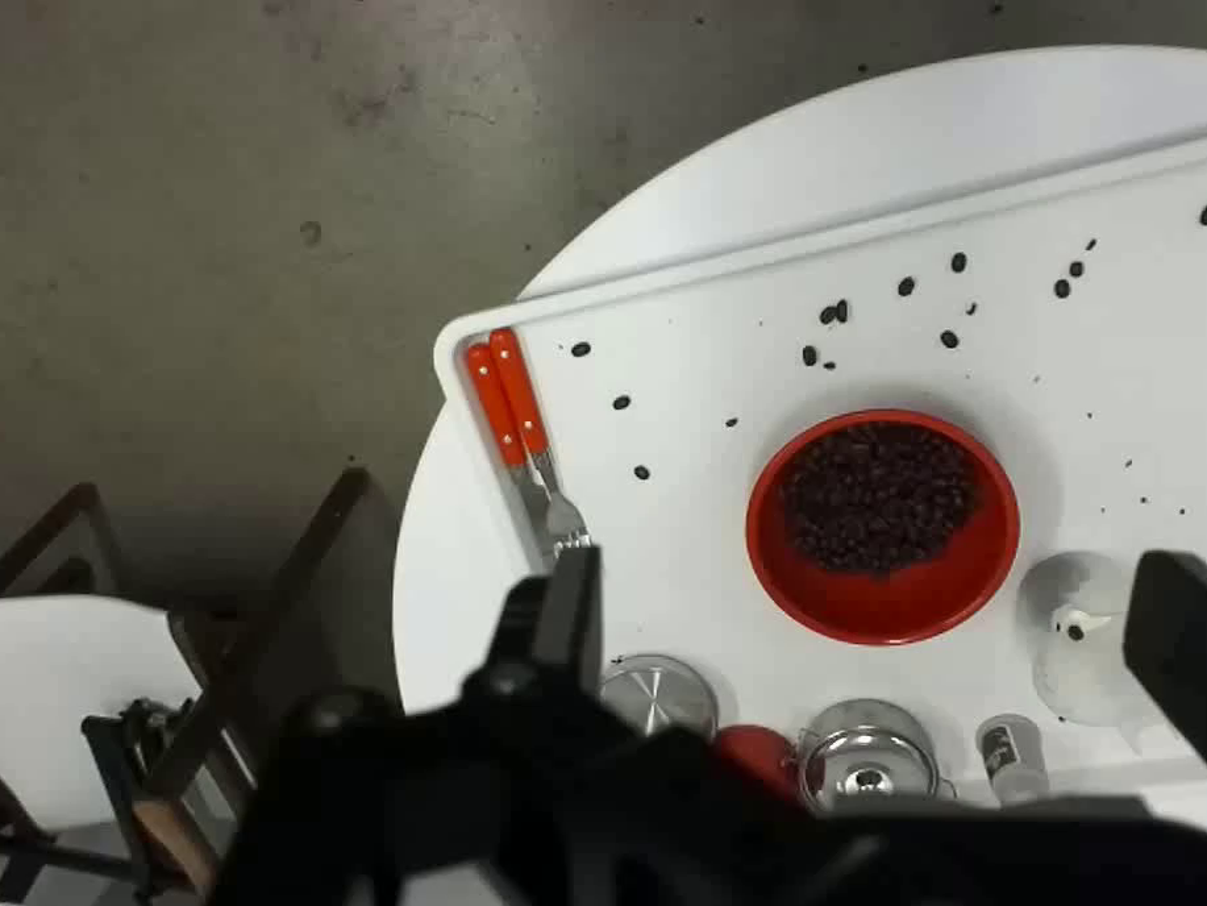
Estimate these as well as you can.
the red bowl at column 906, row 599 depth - 65 cm
